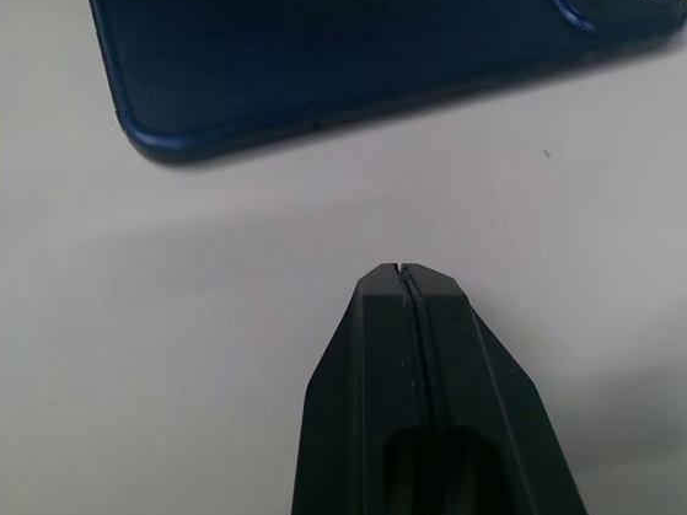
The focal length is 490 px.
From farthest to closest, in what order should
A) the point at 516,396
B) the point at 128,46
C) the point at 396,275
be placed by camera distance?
the point at 128,46
the point at 396,275
the point at 516,396

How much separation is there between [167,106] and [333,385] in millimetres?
81

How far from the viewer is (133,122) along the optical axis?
0.364 ft

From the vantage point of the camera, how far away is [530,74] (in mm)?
131

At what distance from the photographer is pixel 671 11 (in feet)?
0.449

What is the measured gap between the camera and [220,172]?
115 mm

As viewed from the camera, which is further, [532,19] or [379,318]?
[532,19]

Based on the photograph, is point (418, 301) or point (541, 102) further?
point (541, 102)

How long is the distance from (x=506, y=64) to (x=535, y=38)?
1.3 centimetres

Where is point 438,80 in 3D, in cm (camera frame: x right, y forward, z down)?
(2.5, 12.4, -4.6)

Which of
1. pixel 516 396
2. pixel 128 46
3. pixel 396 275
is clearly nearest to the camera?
pixel 516 396

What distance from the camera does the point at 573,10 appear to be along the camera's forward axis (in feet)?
0.443

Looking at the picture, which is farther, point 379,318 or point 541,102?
point 541,102

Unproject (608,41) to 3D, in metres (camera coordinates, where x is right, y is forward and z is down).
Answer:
(0.075, 0.133, -0.061)

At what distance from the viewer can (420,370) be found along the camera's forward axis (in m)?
0.064

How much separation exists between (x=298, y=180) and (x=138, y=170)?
0.037 metres

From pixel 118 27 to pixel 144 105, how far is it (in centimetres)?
2.4

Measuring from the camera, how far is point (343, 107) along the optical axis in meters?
0.118

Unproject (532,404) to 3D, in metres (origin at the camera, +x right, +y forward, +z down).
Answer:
(0.024, 0.060, 0.018)

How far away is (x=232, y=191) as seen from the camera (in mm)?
113

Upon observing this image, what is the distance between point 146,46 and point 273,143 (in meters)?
0.039

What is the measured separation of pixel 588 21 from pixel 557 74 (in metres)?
0.018

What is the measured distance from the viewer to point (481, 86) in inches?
5.06
